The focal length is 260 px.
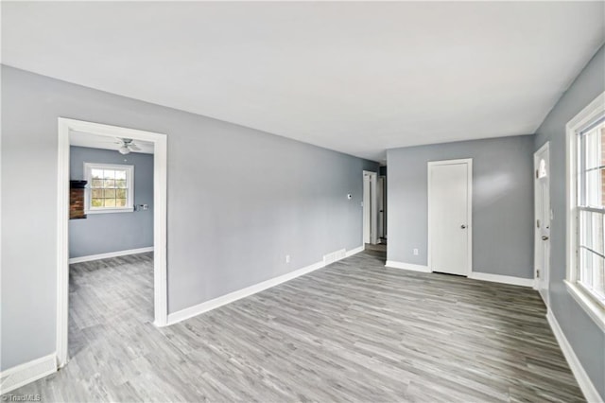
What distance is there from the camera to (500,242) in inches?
179

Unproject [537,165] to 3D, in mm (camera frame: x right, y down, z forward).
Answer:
(3569, -553, 4023)

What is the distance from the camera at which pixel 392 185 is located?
5.57 m

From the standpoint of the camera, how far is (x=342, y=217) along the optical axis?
6.25m

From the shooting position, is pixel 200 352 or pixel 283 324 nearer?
pixel 200 352

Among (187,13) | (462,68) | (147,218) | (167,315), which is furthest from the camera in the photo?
(147,218)

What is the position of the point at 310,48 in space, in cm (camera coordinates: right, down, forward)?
(6, -105, 182)

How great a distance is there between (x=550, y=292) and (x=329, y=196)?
3748mm

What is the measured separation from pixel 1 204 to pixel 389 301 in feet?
13.7

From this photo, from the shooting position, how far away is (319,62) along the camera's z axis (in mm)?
2016

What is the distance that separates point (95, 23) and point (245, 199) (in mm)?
2620

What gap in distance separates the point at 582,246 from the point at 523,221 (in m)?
2.51

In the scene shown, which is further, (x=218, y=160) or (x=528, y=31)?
(x=218, y=160)

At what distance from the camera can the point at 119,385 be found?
2.10 m

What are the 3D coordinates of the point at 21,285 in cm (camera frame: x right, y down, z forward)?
(-226, 67, 213)

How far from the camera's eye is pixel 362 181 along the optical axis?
7.12 meters

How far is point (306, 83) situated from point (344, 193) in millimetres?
4148

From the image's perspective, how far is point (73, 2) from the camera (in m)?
1.39

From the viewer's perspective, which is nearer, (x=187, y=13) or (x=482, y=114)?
(x=187, y=13)

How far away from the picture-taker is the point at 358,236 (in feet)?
22.8

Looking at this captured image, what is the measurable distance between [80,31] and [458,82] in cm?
287

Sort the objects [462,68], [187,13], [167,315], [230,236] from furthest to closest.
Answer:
[230,236]
[167,315]
[462,68]
[187,13]

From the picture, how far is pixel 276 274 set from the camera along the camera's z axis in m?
4.47
